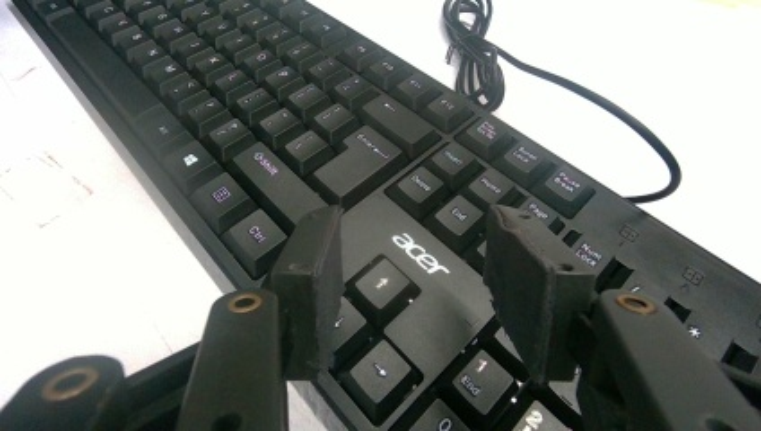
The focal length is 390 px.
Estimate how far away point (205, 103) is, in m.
0.174
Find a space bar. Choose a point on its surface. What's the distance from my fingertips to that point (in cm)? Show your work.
Where the fingertips would meet: pixel (410, 237), depth ≈ 11.2 cm
Space bar: pixel (117, 83), depth ≈ 18.5 cm
Forward = object depth - fingertip depth = 18.5 - 11.2 = 7.3 cm
Right of the fingertips ≈ -13.4 cm
Down from the fingertips ≈ -6.9 cm
Distance = sqrt(forward^2 + right^2 + down^2) = sqrt(7.3^2 + (-13.4)^2 + (-6.9)^2) = 16.7 cm
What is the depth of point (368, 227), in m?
0.142
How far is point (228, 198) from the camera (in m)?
0.145
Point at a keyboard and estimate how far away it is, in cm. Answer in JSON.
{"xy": [275, 121], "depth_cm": 16.6}
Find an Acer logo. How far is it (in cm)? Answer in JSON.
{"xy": [402, 239], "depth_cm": 13.9}
